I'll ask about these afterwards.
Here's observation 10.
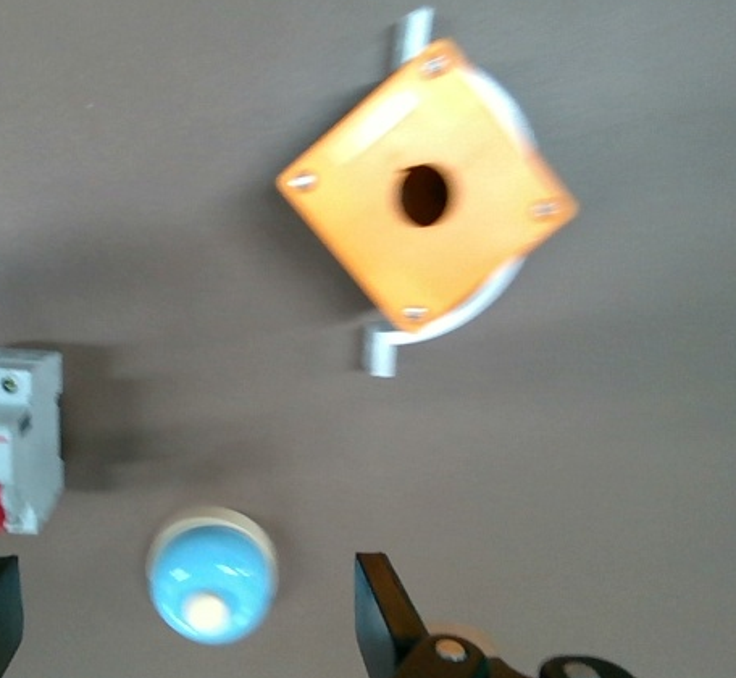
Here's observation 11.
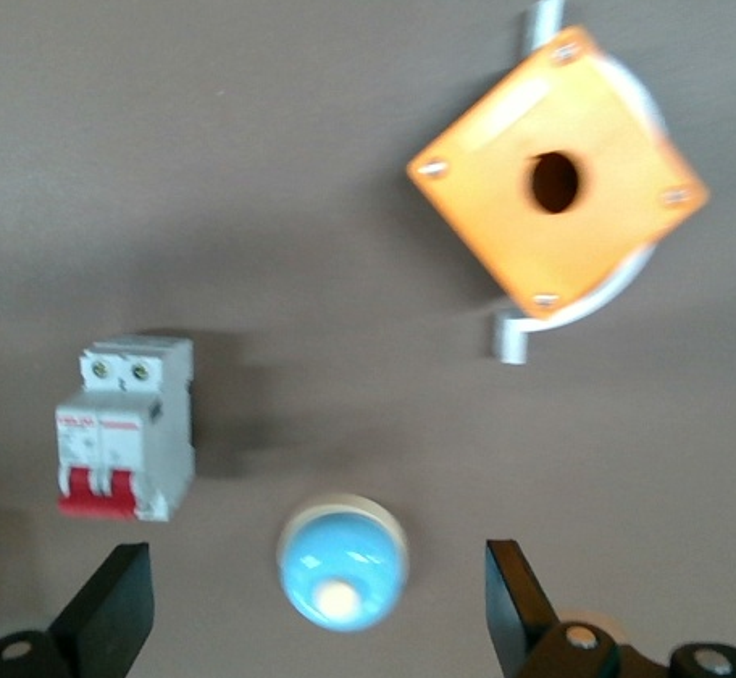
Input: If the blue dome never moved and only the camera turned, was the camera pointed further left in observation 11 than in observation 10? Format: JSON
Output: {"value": "yes"}
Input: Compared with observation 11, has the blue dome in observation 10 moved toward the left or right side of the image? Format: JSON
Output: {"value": "left"}
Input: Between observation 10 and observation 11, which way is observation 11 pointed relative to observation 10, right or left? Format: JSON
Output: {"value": "left"}
